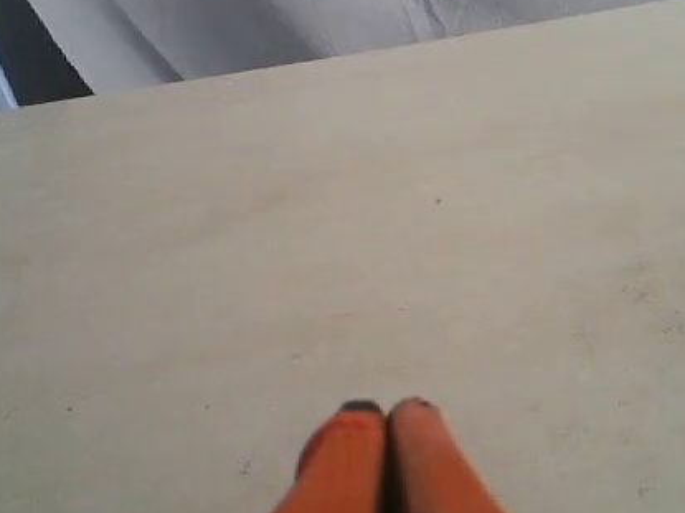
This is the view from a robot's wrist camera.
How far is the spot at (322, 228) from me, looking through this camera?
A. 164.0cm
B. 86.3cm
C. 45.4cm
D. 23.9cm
C
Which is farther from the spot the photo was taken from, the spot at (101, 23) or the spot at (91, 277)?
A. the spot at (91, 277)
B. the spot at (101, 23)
B
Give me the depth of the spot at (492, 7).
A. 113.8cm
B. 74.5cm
B
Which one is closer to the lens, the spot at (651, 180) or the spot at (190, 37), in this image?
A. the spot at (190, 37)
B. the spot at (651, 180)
B
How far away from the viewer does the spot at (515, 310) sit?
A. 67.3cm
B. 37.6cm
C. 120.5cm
B
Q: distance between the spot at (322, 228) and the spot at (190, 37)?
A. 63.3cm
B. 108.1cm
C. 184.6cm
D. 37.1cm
D
